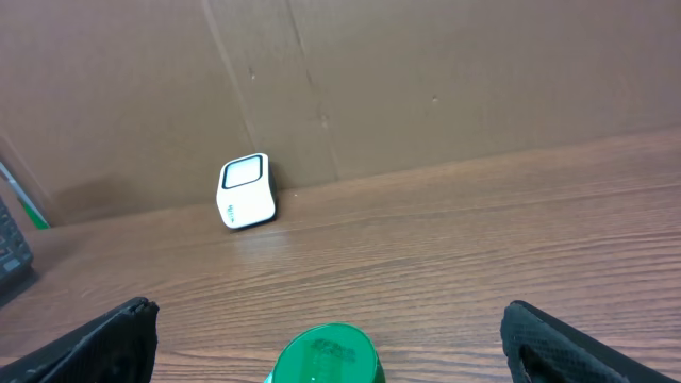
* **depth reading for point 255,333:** 14.0 inches
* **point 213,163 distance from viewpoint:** 27.7 inches
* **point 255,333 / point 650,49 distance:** 25.0 inches
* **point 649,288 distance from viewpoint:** 11.2 inches
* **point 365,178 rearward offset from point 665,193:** 10.0 inches
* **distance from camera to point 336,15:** 20.9 inches
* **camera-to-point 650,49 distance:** 18.8 inches
